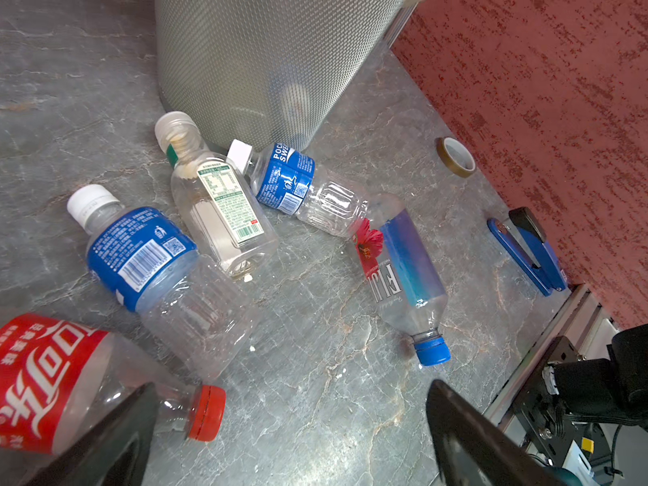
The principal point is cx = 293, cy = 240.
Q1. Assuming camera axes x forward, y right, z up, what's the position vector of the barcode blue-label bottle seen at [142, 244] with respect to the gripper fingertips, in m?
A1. (0.090, -0.100, 0.049)

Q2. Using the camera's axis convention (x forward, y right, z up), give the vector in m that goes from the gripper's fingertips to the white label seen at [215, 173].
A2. (0.145, -0.066, 0.107)

